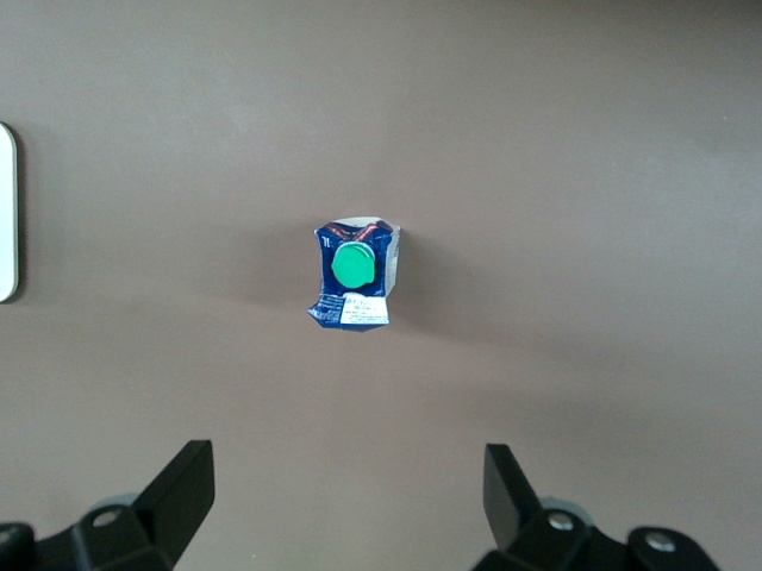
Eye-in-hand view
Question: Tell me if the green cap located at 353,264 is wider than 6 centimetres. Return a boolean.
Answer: False

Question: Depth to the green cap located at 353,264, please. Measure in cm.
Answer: Approx. 33.6 centimetres

